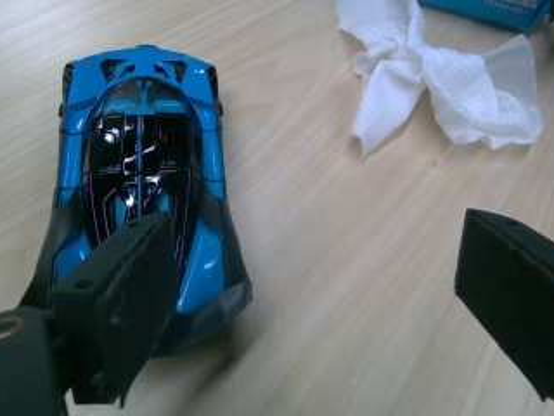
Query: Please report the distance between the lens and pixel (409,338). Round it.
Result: 16 cm
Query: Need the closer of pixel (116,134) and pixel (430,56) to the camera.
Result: pixel (116,134)
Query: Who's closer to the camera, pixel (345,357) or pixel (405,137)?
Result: pixel (345,357)
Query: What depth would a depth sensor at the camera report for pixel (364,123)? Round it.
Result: 19 cm
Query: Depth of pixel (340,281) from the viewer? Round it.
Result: 16 cm
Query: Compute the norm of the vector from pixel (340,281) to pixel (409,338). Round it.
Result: 4 cm
